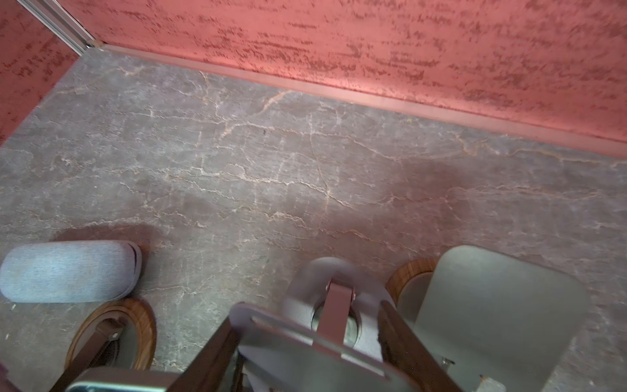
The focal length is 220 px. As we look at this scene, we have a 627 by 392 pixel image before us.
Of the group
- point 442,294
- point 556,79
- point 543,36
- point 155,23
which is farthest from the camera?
point 155,23

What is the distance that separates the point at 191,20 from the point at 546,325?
466 mm

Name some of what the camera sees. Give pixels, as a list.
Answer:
- grey stand (278, 339)

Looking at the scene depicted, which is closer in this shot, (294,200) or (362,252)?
(362,252)

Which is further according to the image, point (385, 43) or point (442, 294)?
point (385, 43)

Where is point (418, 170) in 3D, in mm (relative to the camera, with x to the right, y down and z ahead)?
(120, -20, 245)

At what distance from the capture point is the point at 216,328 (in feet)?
0.72

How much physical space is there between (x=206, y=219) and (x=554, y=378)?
0.34 m

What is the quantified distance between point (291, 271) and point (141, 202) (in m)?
0.22

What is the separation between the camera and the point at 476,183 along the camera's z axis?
231 millimetres

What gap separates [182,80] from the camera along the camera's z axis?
1.171ft

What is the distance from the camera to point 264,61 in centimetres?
33.9

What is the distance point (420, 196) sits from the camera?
0.23 metres

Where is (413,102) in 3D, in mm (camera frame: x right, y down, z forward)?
(130, -103, 278)

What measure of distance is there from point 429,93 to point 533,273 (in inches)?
8.99

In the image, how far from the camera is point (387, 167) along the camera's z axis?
9.91 inches

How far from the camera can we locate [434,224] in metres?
0.22

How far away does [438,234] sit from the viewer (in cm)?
21.9
